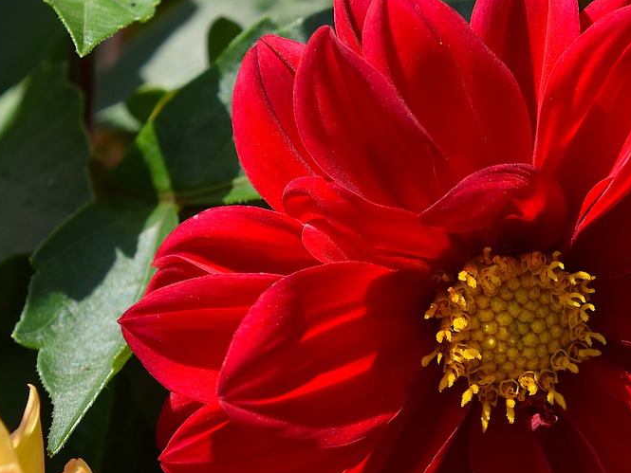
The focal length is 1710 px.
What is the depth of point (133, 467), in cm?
28.8
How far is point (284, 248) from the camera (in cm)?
22.8
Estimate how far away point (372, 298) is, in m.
0.23
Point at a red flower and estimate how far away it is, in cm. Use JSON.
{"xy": [498, 310], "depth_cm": 23.6}
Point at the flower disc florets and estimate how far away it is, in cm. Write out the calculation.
Pixel: (511, 329)
Endpoints: (438, 388), (582, 271)
Span in pixels = sqrt((582 - 438)**2 + (388 - 271)**2) = 186 px
Real span ~ 2.6 cm
Depth = focal length * real span / span in pixels = 1710 * 2.6 / 186 = 23.9 cm
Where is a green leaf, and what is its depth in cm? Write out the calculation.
Pixel: (87, 301)
Endpoints: (48, 451), (121, 202)
Span in pixels = sqrt((121 - 48)**2 + (451 - 202)**2) = 259 px
Real span ~ 4.0 cm
Depth = focal length * real span / span in pixels = 1710 * 4.0 / 259 = 26.4 cm
